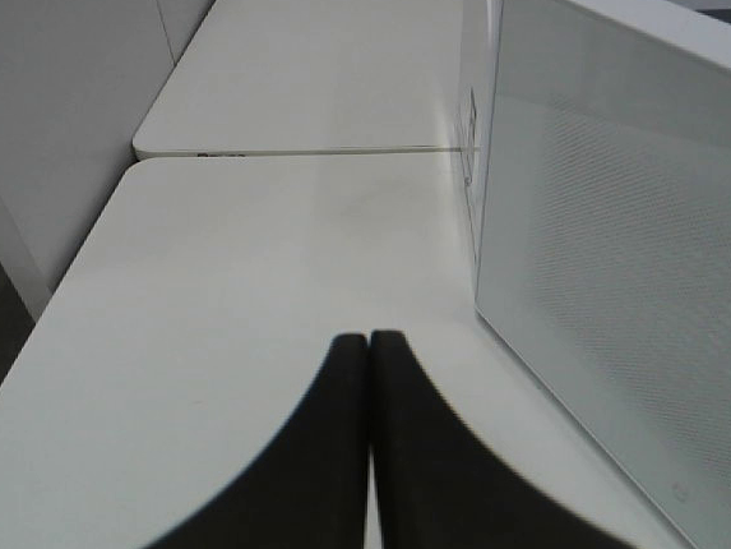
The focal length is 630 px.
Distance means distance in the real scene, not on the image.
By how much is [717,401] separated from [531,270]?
0.415 feet

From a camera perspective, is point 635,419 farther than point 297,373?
No

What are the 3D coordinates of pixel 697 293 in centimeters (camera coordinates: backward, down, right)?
(-27.4, 0.8, 14.3)

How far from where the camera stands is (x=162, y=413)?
1.396 ft

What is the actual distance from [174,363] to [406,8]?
26.29 inches

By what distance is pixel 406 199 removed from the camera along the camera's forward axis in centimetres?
58.2

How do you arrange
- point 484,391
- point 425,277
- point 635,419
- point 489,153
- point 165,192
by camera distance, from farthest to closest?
point 165,192, point 425,277, point 484,391, point 489,153, point 635,419

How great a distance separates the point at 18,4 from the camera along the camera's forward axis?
0.481m

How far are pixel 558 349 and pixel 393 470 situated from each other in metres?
0.329

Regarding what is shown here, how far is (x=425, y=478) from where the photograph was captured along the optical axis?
0.242 feet

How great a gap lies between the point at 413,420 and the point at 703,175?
0.214 meters

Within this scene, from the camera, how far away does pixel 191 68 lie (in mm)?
800

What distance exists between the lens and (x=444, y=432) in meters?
0.085

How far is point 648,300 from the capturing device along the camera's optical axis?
0.994 feet

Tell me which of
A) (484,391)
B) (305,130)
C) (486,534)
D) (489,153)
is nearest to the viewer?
(486,534)

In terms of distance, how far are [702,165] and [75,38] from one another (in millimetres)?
531

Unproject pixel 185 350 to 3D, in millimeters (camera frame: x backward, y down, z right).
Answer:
(-465, 55, -131)

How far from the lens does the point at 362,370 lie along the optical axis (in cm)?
10.2

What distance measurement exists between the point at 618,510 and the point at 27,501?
1.118 feet

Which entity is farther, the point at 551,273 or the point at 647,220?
the point at 551,273

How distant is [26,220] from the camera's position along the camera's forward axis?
50.4 cm

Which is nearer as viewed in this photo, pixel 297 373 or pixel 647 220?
pixel 647 220

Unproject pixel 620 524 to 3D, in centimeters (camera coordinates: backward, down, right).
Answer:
(-35.4, 13.5, 13.9)
